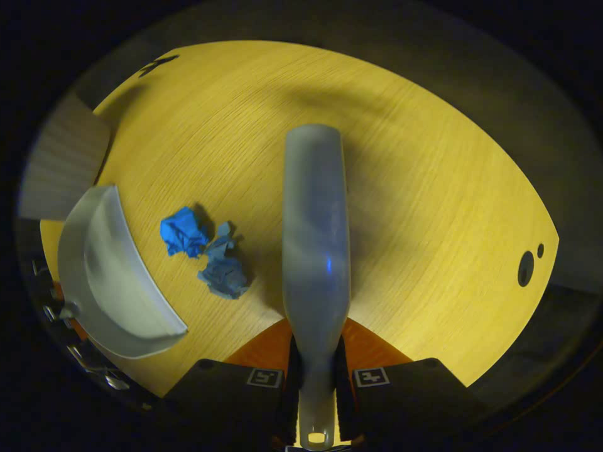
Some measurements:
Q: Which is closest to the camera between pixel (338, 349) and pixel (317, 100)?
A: Pixel (338, 349).
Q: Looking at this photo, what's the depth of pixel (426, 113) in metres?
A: Approx. 0.136 m.
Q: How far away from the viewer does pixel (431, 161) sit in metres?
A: Approx. 0.136 m.
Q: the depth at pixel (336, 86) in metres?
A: Approx. 0.142 m.
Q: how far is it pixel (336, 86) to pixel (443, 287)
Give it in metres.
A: Approx. 0.230 m.
